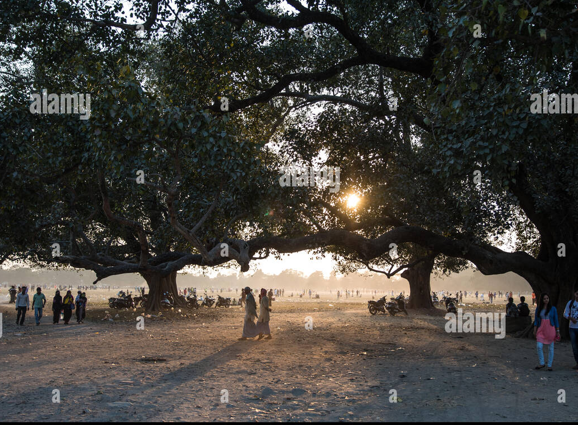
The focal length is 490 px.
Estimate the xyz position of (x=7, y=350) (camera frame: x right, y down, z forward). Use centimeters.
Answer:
(-751, 368, 1360)

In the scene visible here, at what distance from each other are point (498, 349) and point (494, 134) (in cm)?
894

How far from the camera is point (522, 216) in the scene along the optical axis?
19.4 meters

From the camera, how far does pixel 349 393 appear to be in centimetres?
835

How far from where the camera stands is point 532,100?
7894 mm

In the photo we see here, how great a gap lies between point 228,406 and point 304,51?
10.2 meters

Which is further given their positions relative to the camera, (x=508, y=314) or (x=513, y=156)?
(x=508, y=314)

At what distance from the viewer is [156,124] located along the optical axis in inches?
385

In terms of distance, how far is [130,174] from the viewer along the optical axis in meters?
11.9

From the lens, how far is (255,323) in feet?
54.2

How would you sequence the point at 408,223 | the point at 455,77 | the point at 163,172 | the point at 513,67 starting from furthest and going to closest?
the point at 408,223
the point at 163,172
the point at 513,67
the point at 455,77

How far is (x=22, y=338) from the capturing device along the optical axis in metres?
16.3

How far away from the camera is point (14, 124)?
11193 millimetres

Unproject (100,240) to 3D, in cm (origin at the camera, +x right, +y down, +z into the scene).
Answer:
(-1024, 149, 2734)

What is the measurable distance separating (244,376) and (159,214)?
1372 cm

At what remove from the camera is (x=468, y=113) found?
343 inches

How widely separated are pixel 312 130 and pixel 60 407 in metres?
10.7

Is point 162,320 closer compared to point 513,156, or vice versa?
point 513,156

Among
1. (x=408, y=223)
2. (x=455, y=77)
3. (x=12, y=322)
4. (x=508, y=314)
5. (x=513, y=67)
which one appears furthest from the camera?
(x=12, y=322)

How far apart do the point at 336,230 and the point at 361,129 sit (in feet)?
10.4

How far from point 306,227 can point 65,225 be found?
868 cm

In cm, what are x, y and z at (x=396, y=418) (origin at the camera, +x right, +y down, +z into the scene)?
(146, 278, 666)
